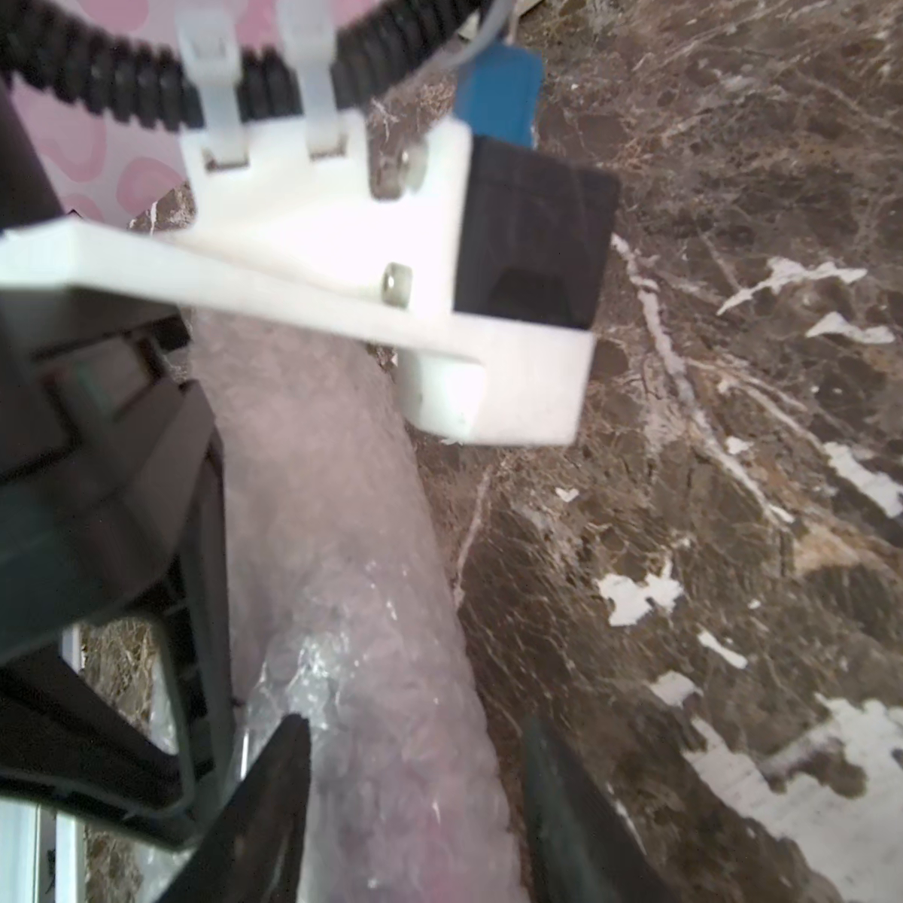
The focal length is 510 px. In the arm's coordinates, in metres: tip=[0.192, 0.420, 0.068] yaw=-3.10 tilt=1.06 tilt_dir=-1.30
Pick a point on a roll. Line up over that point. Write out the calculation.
Roll: pixel (359, 627)
Where the gripper would land: (427, 744)
Gap right in the image: about -0.015 m
Gap up in the image: about 0.022 m
Image right, in the arm's axes = (cos(yaw), sin(yaw)) = (cos(-3.10), sin(-3.10)) = (-0.999, -0.042)
Image up, in the arm's axes = (-sin(yaw), cos(yaw)) = (0.042, -0.999)
Move = gap right * image right + gap up * image up = -0.015 * (-0.999, -0.042) + 0.022 * (0.042, -0.999) = (0.016, -0.021) m
Target = tip + move = (0.192, 0.420) + (0.016, -0.021) = (0.208, 0.399) m
Length of the move = sqrt(0.016^2 + (-0.021)^2) = 0.026 m
Lined up before moving (within 0.02 m)? 0.026 >= 0.02, so no
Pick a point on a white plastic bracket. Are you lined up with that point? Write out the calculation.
White plastic bracket: pixel (320, 257)
Where the gripper would land: (427, 744)
Gap right in the image: about 0.006 m (measured in the arm's xy plane; from this camera angle, the point appears left of the landing spot)
Gap up in the image: about 0.062 m
Image right, in the arm's axes = (cos(yaw), sin(yaw)) = (cos(-3.10), sin(-3.10)) = (-0.999, -0.042)
Image up, in the arm's axes = (-sin(yaw), cos(yaw)) = (0.042, -0.999)
Move = gap right * image right + gap up * image up = 0.006 * (-0.999, -0.042) + 0.062 * (0.042, -0.999) = (-0.003, -0.062) m
Target = tip + move = (0.192, 0.420) + (-0.003, -0.062) = (0.189, 0.358) m
Length of the move = sqrt((-0.003)^2 + (-0.062)^2) = 0.062 m
Lined up (within 0.02 m)? 0.062 >= 0.02, so no
